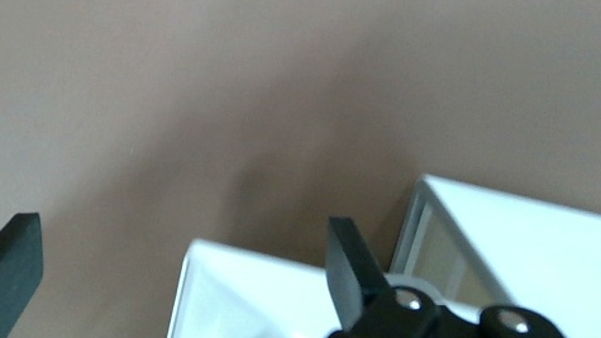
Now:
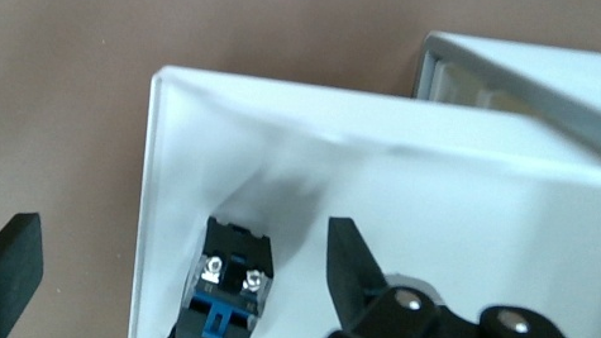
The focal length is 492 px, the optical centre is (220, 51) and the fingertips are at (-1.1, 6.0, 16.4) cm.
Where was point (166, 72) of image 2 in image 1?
[194, 254]
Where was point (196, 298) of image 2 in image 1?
out of view
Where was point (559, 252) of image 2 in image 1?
out of view
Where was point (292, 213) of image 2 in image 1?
out of view
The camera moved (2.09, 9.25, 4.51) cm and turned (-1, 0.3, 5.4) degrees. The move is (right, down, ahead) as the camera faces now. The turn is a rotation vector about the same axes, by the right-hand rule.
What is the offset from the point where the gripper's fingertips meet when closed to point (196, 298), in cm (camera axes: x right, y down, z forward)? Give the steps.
Match in image 1: out of view, so can't triangulate
Estimated depth ≈ 19.0 cm
Right of the camera = (x - centre x) * depth / focal length = (196 - 220) * 19.0 / 492 = -0.9 cm
Down from the camera = (y - centre y) * depth / focal length = (298 - 51) * 19.0 / 492 = 9.5 cm
From the fingertips = (right, down, depth) - fingertips = (-0.9, 9.5, 19.0) - (-1.1, 6.0, 16.4) = (0.2, 3.5, 2.6) cm
Is that point where the fingertips would close? no
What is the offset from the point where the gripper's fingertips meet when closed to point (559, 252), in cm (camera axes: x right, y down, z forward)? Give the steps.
Match in image 1: out of view, so can't triangulate
Estimated depth ≈ 18.9 cm
Right of the camera ≈ 13.2 cm
Down from the camera ≈ 7.8 cm
From the fingertips = (right, down, depth) - fingertips = (13.2, 7.8, 18.9) - (-1.1, 6.0, 16.4) = (14.3, 1.8, 2.5) cm
Is that point where the fingertips would close? no
